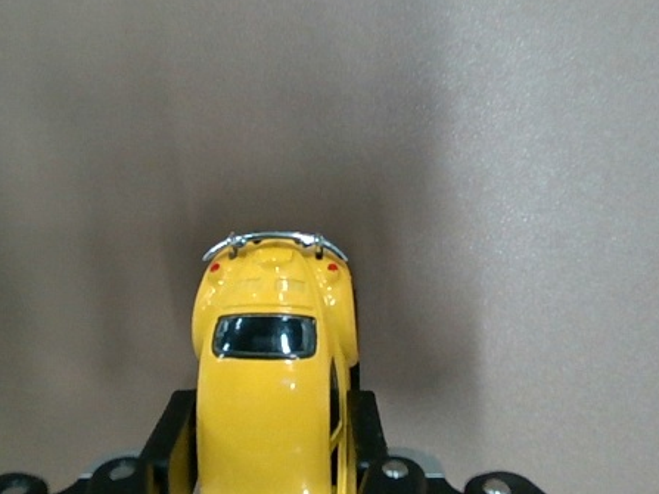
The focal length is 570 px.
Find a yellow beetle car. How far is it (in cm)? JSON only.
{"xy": [276, 310], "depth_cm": 14.5}
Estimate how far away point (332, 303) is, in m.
0.15
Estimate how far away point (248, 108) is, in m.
0.17
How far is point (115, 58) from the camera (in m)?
0.17
